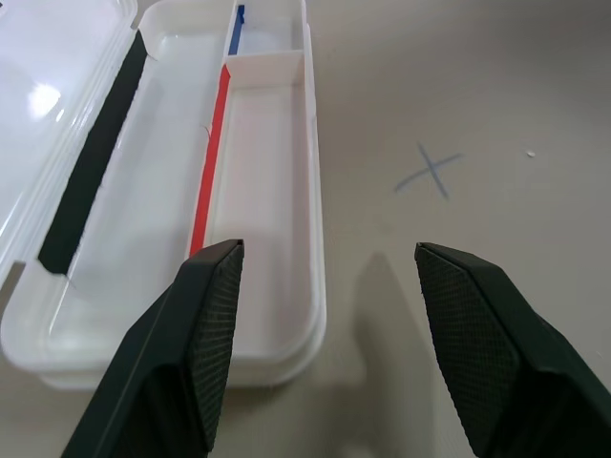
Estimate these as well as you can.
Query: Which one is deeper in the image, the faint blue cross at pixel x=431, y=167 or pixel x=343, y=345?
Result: The faint blue cross at pixel x=431, y=167.
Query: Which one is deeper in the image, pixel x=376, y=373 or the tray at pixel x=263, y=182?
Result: The tray at pixel x=263, y=182.
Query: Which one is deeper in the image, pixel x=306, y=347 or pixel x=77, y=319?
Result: Pixel x=77, y=319.
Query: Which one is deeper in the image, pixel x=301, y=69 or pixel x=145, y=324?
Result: Pixel x=301, y=69.
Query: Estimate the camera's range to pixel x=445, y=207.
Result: 13.3cm.
